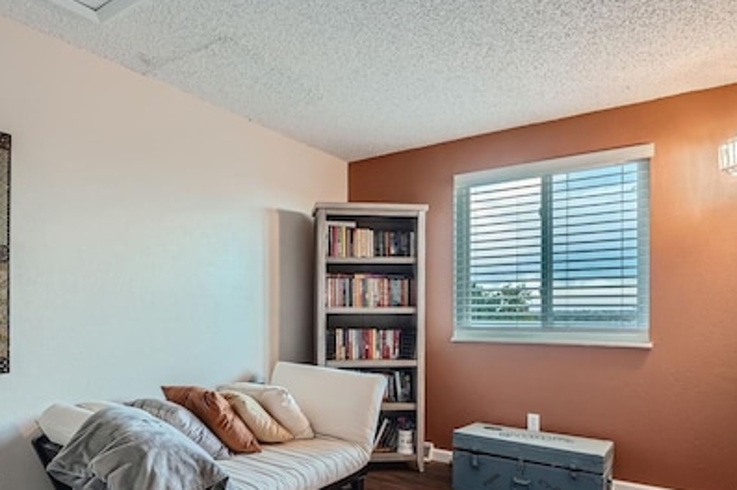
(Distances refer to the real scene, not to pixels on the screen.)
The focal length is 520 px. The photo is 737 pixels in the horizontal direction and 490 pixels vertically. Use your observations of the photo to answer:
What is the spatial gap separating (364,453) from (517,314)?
1.55 meters

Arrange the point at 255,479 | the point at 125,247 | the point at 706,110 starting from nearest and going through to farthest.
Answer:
the point at 255,479 → the point at 125,247 → the point at 706,110

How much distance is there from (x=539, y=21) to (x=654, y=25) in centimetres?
52

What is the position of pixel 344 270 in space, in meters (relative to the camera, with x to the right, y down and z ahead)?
(-0.20, 0.21, 4.05)

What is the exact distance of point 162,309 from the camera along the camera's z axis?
9.18ft

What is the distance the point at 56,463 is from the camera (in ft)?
6.03

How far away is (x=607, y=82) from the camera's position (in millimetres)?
3112

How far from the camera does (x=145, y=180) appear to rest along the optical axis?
278 centimetres

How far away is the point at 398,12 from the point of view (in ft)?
7.58

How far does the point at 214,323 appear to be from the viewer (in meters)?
3.13

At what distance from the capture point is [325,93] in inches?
124

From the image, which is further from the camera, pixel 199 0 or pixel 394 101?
pixel 394 101

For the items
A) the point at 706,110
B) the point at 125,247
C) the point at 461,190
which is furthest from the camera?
the point at 461,190

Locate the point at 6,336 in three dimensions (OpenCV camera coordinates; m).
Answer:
(-1.58, 0.40, 2.08)

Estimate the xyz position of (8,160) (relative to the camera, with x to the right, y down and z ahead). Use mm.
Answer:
(-1588, -369, 2171)

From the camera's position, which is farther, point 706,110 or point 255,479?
point 706,110

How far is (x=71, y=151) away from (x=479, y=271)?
278cm

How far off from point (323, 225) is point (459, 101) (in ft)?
4.05

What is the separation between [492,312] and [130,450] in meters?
2.73

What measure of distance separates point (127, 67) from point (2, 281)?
130cm

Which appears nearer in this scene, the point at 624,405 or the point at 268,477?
the point at 268,477

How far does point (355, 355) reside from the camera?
377 centimetres

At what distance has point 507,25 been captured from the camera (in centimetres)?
245
